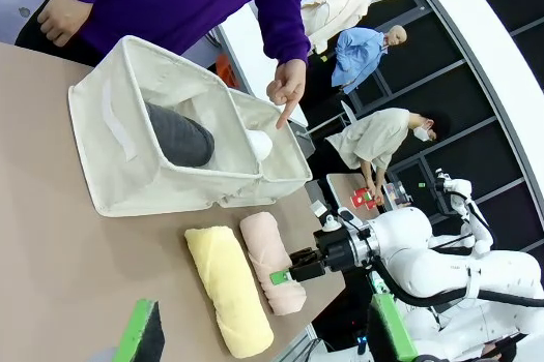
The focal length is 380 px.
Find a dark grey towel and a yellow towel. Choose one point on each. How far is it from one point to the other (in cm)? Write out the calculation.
Dark grey towel: at (185, 142), depth ≈ 60.5 cm
Yellow towel: at (216, 250), depth ≈ 58.2 cm
Gap across the image ≈ 18.3 cm
Depth gap = 60.5 - 58.2 = 2.3 cm
Total distance = sqrt(gap across the image^2 + depth gap^2) = sqrt(18.3^2 + 2.3^2) = 18.4 cm
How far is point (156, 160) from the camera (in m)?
0.432
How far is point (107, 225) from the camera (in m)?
0.482
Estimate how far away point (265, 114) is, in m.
0.946
